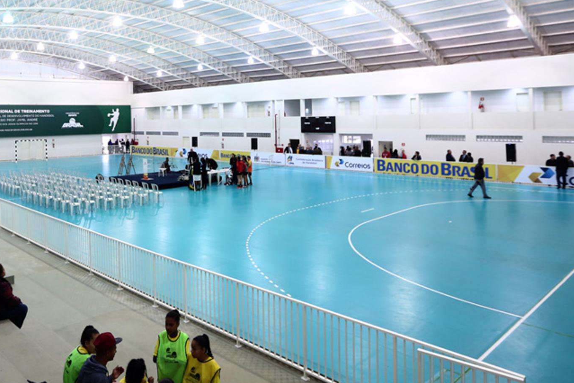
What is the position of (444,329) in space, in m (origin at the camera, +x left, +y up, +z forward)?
(-2.64, -2.32, 8.56)

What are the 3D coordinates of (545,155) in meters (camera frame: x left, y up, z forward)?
(-14.65, 2.07, 29.12)

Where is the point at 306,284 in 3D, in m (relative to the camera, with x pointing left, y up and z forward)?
(-0.42, -2.02, 10.83)

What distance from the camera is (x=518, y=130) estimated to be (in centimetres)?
3010

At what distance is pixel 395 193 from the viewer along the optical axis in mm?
23840

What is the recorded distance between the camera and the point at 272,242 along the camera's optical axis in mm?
14594

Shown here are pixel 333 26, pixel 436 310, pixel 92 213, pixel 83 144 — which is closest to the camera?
pixel 436 310

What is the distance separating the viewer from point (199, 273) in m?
8.34

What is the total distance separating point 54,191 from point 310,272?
14.6 meters

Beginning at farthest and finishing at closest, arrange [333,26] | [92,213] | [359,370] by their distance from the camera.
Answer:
[333,26]
[92,213]
[359,370]

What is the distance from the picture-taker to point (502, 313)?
931 cm

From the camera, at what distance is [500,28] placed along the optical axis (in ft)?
103

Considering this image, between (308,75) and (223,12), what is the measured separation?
13515mm

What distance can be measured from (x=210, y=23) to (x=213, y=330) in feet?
113

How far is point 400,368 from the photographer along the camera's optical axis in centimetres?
720

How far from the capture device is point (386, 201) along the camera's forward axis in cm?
2161

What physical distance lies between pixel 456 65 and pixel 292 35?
12.8 metres

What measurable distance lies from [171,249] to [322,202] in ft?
30.0

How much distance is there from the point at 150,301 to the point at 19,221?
751cm

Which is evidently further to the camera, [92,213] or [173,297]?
[92,213]

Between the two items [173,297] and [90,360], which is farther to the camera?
[173,297]

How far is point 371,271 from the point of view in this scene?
11.8 metres

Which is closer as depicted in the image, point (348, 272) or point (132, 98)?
point (348, 272)
